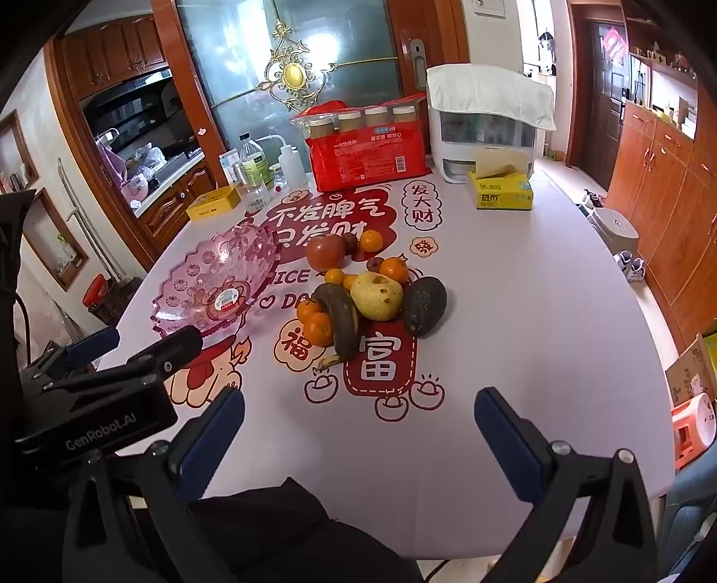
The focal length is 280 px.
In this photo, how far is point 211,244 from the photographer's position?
1.657 feet

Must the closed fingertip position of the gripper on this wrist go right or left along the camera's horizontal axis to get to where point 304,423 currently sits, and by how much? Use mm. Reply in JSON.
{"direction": "left", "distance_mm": 68}

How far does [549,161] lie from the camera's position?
227.3cm

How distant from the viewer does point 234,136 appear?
2.335ft

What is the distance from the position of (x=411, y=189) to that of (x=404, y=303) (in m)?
0.382

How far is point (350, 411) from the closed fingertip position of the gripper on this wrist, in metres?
0.201

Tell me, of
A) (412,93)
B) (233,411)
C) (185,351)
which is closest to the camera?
(233,411)

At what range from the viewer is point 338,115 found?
0.524 m

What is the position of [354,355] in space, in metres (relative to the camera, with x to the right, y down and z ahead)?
(-0.007, 0.062, 0.358)

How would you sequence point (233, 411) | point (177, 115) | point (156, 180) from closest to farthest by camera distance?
point (233, 411), point (156, 180), point (177, 115)

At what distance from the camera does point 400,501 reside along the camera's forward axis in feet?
0.772

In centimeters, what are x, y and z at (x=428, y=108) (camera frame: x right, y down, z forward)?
(16.7, -48.5, 51.8)

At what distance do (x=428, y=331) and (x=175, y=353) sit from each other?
0.950 feet

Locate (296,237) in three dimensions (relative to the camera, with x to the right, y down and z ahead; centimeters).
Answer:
(-13.3, -15.1, 55.6)

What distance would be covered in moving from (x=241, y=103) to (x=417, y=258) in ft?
2.451

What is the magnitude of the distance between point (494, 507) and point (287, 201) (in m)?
0.761

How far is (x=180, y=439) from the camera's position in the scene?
71 mm

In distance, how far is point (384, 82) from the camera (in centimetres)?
56.6

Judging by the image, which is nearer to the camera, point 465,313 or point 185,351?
point 185,351

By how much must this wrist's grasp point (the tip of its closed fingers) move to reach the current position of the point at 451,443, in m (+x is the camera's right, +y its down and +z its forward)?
(0.100, 0.112, 0.136)

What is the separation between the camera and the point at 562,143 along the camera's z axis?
2149 mm

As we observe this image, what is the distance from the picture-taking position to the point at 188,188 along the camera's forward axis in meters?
1.499

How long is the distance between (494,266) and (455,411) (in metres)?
0.254

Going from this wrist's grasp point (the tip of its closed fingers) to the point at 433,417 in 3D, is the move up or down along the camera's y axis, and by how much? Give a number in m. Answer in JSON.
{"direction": "down", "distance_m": 0.088}

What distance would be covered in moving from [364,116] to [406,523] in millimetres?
746

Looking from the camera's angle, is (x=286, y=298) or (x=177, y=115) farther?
(x=177, y=115)
